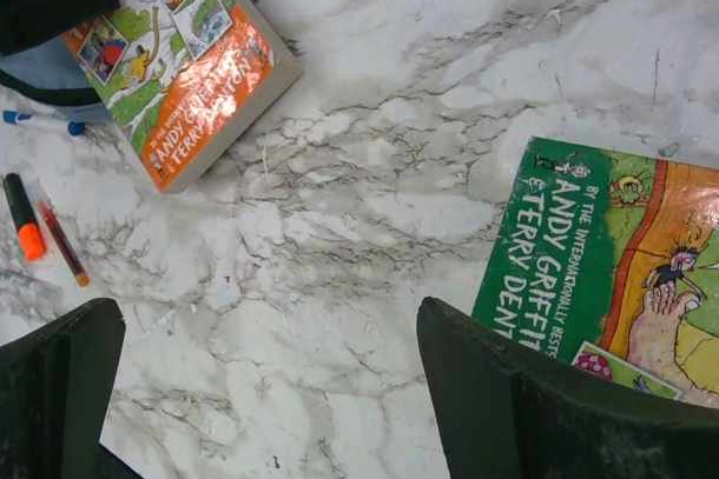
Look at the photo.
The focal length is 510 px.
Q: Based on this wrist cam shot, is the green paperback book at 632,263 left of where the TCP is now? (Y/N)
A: N
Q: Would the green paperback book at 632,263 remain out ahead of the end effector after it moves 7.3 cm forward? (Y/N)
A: N
